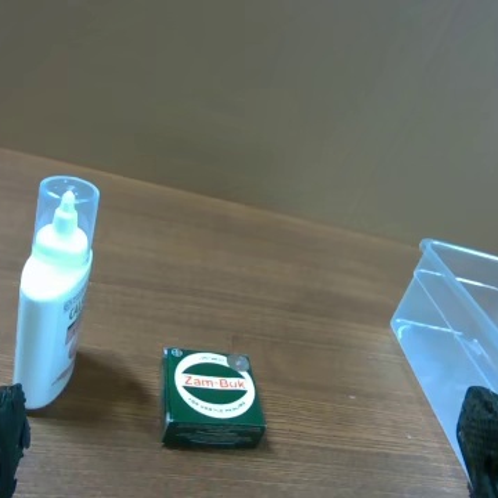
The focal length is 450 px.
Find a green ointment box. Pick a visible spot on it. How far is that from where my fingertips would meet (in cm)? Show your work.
Where the fingertips would meet: pixel (242, 409), depth ≈ 9.5 cm
Green ointment box: pixel (209, 388), depth ≈ 29.4 cm
Forward = object depth - fingertip depth = 29.4 - 9.5 = 19.9 cm
Right of the fingertips ≈ -2.4 cm
Down from the fingertips ≈ 5.7 cm
Total distance = sqrt(forward^2 + right^2 + down^2) = sqrt(19.9^2 + (-2.4)^2 + 5.7^2) = 20.8 cm
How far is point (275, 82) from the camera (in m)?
0.557
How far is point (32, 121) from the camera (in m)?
0.562
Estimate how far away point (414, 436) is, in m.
0.351
